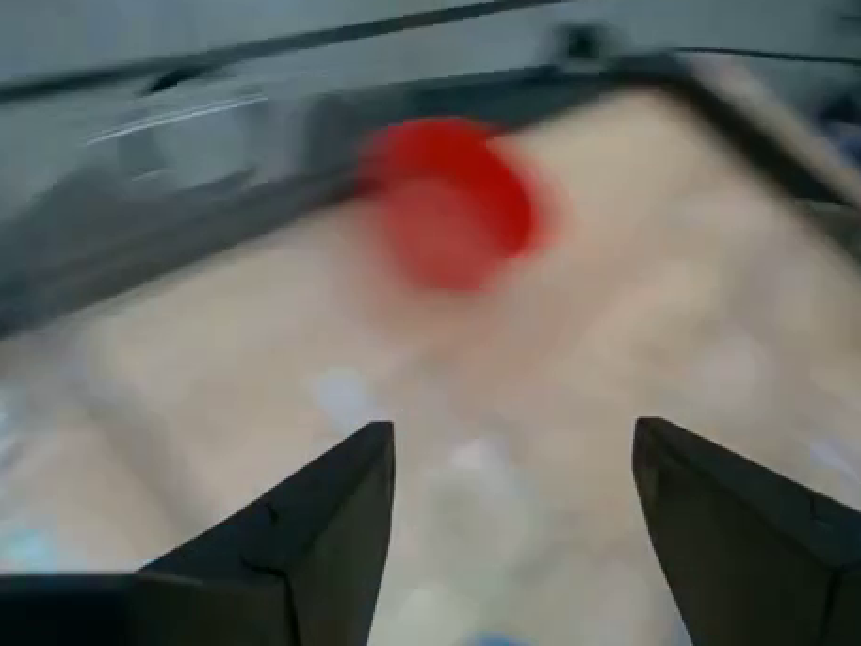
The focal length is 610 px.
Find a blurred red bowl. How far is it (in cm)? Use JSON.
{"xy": [449, 198], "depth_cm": 40.7}
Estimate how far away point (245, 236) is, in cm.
34.3
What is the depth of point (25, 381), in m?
0.261
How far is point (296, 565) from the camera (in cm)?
6.1
